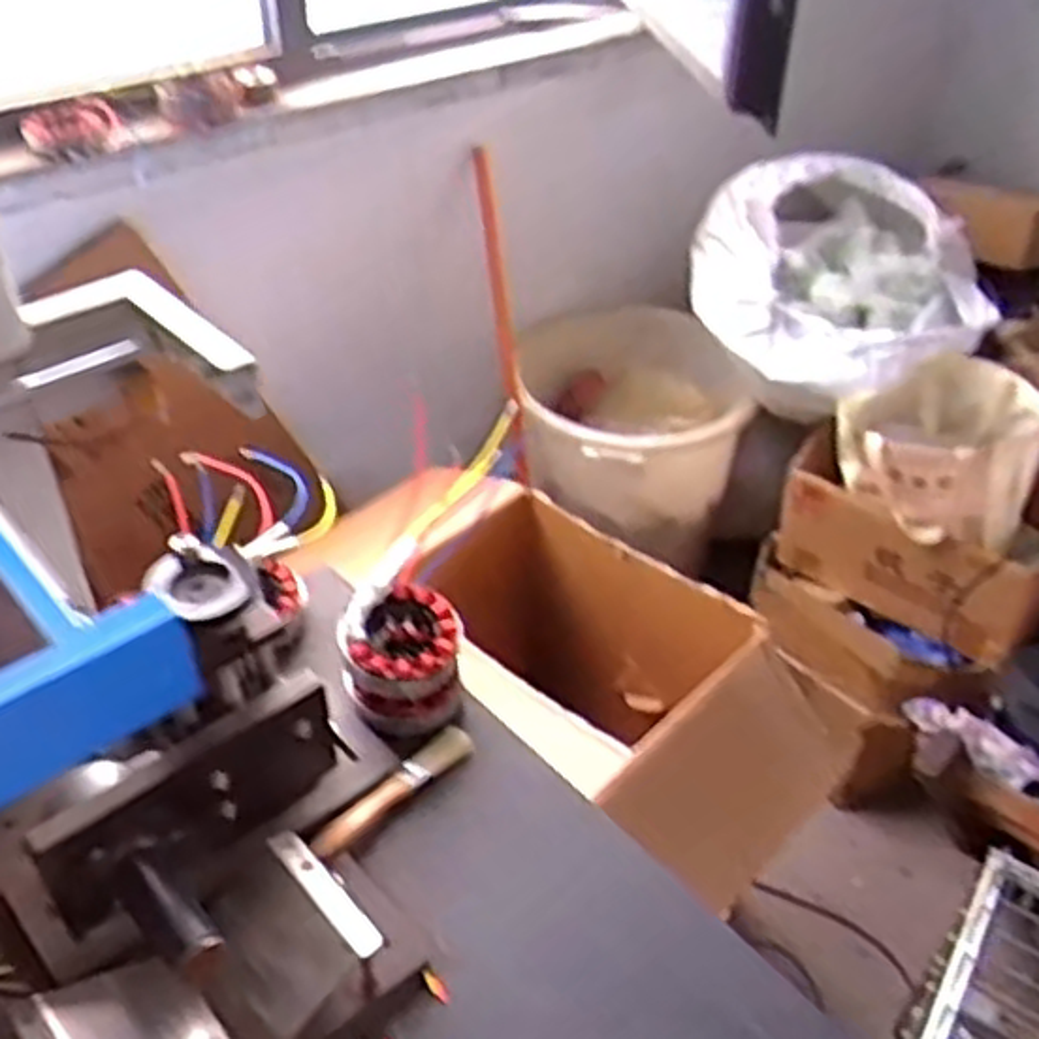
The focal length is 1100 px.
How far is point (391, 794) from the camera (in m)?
0.781
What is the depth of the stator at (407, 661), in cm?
83.5
